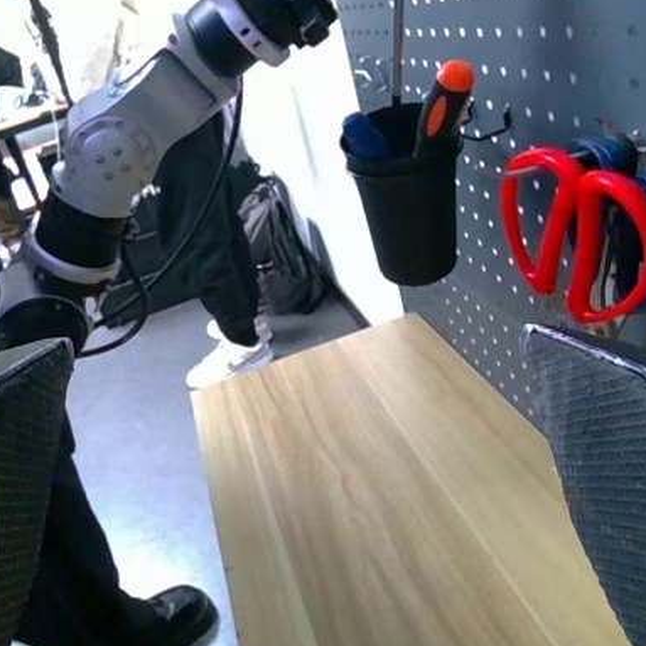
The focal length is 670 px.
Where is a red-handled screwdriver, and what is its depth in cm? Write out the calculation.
Location: (447, 96)
Edges: (429, 148), (461, 61)
Apparent size = sqrt((461 - 429)**2 + (148 - 61)**2) = 93 px
Physical size ~ 5.2 cm
Distance = focal length * physical size / apparent size = 670 * 5.2 / 93 = 37.5 cm
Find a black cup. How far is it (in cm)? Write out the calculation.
Location: (407, 193)
Edges: (365, 209), (455, 181)
Apparent size = sqrt((455 - 365)**2 + (209 - 181)**2) = 94 px
Physical size ~ 6.2 cm
Distance = focal length * physical size / apparent size = 670 * 6.2 / 94 = 44.2 cm
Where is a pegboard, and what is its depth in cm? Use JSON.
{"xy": [602, 17], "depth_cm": 33.4}
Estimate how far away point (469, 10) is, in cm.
44.6
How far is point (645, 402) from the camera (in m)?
0.074
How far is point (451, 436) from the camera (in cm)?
58.2
